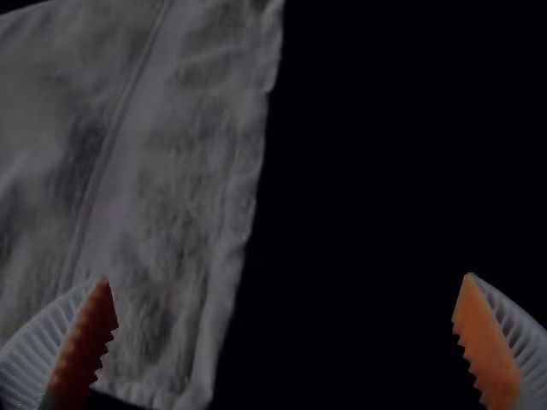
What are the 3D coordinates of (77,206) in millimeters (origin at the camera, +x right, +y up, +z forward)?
(-110, 5, 235)

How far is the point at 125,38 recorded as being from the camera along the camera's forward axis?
300 mm

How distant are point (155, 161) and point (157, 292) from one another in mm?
73

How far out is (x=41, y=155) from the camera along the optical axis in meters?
0.256

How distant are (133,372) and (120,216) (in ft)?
0.266

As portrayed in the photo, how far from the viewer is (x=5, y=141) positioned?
0.269 m

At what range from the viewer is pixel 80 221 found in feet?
0.755

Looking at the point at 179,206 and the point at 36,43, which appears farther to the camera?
the point at 36,43

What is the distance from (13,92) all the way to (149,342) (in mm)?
233

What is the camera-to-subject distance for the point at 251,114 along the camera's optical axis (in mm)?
250

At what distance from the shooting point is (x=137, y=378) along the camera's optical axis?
0.188 metres

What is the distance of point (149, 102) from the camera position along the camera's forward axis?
0.867 feet

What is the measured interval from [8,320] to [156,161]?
0.403 feet

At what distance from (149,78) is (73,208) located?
0.317 feet

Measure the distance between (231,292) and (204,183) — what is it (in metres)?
0.059

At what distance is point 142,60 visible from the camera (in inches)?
11.19

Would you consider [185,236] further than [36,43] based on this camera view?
No

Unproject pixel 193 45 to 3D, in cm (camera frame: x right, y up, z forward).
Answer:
(-5.6, 11.0, 28.4)

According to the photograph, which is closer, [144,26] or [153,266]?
[153,266]

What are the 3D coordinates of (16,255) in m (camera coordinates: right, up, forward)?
(-0.148, -0.023, 0.225)

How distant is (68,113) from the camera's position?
0.271 metres
